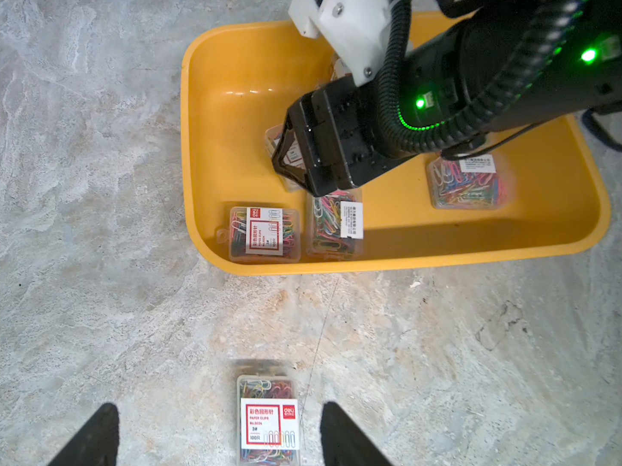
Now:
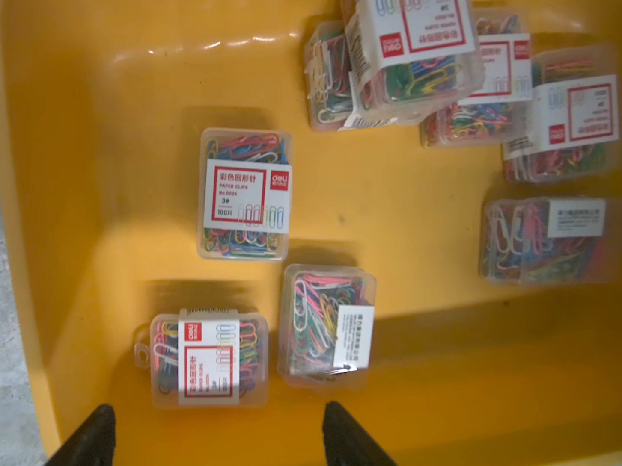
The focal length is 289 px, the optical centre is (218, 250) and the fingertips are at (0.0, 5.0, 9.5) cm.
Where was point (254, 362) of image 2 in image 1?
[292, 238]
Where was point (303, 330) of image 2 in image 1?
[320, 217]
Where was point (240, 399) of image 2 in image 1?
[283, 253]
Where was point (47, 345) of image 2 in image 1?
[195, 187]
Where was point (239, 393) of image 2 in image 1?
[283, 249]
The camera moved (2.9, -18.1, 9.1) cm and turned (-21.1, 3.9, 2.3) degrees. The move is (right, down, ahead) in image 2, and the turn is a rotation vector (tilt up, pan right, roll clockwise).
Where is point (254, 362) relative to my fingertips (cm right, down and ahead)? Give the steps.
Same point in image 1: (292, 238)
Lens distortion: small
Corrected for the turn = (292, 238) rotated by (21.1, -3.9, -2.3) degrees = (274, 123)
Disparity in y = 123 - 362 = -239 px
Pixels from centre = 123 - 250 = -127 px
Depth = (focal length * move down - pixels from centre * move ahead) / disparity = (289 * (-18.1) - (-127) * 9.1) / (-239) = (-5230.9 - (-1155.7)) / (-239) = -4075.2 / (-239) = 17.1 cm
Right of the camera ~ 2.2 cm
Down from the camera ~ 6.2 cm
Offset = (right, down, depth) - fingertips = (2.2, 6.2, 17.1) - (0.0, 5.0, 9.5) = (2.2, 1.2, 7.6) cm
Would the fingertips close on that exact spot? no
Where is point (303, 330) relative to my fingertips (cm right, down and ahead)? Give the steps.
Same point in image 1: (320, 217)
Lens distortion: small
Corrected for the turn = (320, 217) rotated by (21.1, -3.9, -2.3) degrees = (305, 97)
Disparity in y = 97 - 330 = -233 px
Pixels from centre = 97 - 250 = -153 px
Depth = (focal length * move down - pixels from centre * move ahead) / disparity = (289 * (-18.1) - (-153) * 9.1) / (-233) = (-5230.9 - (-1392.3)) / (-233) = -3838.6 / (-233) = 16.5 cm
Right of the camera ~ 4.9 cm
Down from the camera ~ 4.3 cm
Offset = (right, down, depth) - fingertips = (4.9, 4.3, 16.5) - (0.0, 5.0, 9.5) = (4.9, -0.7, 7.0) cm
Would the fingertips close on that exact spot? no
